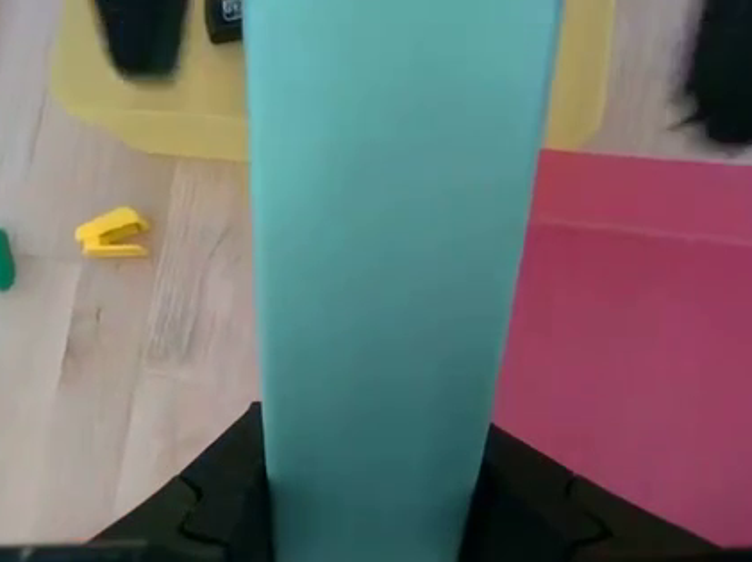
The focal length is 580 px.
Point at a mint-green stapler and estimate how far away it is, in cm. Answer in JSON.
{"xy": [388, 263], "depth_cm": 6.4}
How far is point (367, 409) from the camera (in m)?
0.07
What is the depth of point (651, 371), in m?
0.28
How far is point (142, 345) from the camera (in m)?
0.32
